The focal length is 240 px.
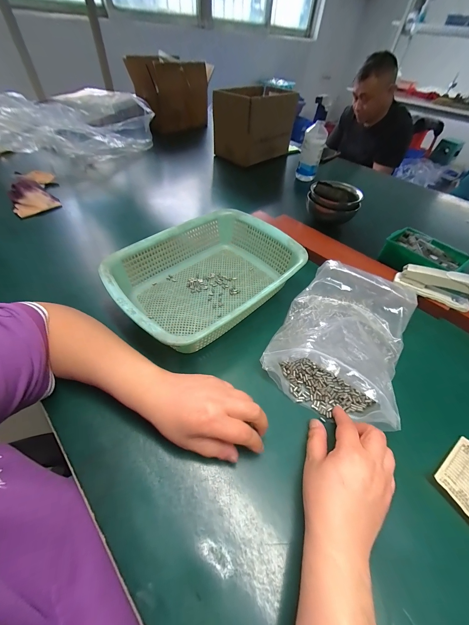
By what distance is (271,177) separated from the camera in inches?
36.00

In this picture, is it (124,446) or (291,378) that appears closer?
(124,446)

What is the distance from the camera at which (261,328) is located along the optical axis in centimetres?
39.4

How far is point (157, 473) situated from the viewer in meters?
0.262

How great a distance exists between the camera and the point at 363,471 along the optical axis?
0.742ft

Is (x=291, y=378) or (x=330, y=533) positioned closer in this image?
(x=330, y=533)

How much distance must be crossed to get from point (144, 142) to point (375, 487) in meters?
1.254

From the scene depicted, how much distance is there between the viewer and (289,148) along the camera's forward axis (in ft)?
3.177

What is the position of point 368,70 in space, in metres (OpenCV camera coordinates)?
(0.579, -1.050, 1.060)

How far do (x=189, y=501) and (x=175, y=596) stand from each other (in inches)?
2.52

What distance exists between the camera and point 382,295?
0.419m

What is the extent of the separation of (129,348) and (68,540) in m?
0.180

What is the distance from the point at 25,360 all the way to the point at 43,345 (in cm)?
2.8

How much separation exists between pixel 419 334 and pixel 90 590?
58.6 cm

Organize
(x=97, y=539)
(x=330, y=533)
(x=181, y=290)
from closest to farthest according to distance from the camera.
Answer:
(x=330, y=533) < (x=97, y=539) < (x=181, y=290)

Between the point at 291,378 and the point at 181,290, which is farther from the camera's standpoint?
the point at 181,290

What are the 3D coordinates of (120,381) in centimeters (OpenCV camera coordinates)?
(-12.6, 7.7, 26.7)

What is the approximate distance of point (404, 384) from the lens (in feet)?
1.700

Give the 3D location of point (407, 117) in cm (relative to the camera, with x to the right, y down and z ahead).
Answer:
(87.9, -99.6, 124.6)

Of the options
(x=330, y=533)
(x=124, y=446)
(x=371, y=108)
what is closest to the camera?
(x=330, y=533)

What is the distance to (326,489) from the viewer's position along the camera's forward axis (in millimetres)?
225

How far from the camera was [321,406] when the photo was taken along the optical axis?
12.65 inches

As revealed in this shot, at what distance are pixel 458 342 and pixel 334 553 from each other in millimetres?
438
